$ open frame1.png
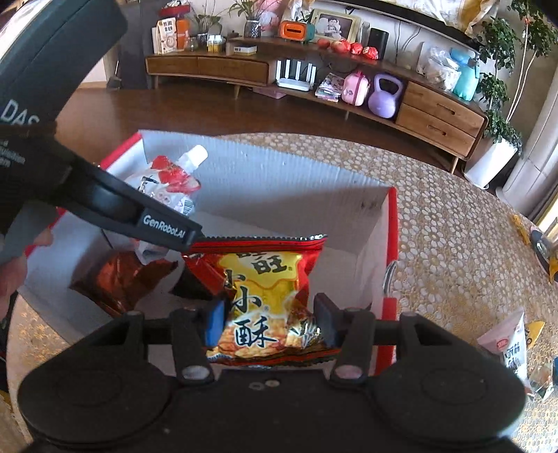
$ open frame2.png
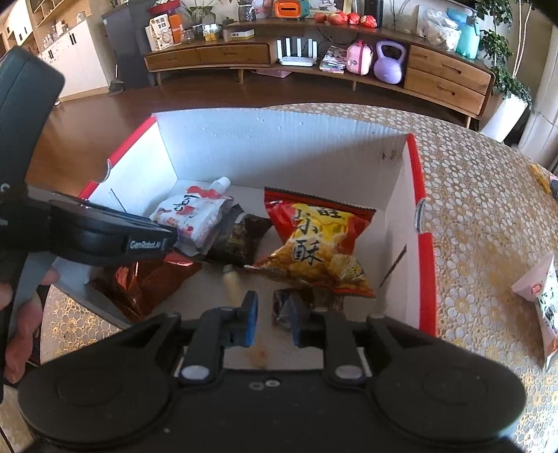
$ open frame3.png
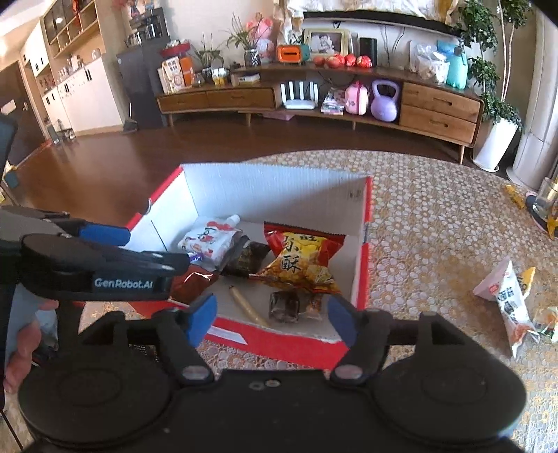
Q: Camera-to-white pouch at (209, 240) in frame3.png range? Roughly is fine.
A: 36 cm
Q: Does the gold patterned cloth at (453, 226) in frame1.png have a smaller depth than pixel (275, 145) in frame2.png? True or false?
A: false
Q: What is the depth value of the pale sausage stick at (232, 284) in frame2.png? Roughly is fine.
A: 24 cm
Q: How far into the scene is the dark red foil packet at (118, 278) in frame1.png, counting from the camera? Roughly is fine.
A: 19 cm
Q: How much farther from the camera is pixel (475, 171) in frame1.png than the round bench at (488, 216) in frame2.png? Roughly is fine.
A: 98 cm
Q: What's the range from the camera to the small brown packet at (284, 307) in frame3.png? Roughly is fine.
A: 29 cm
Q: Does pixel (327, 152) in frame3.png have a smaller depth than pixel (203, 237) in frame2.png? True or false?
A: false
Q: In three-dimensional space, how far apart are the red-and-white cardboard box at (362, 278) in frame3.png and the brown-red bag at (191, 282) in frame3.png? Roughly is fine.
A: 20 cm
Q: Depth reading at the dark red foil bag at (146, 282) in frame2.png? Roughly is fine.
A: 20 cm
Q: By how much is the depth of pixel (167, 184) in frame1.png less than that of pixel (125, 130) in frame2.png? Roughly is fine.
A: 128 cm
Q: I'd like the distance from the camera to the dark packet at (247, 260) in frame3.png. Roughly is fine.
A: 33 cm
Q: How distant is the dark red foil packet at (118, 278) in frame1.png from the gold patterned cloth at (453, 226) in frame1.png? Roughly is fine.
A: 45 cm
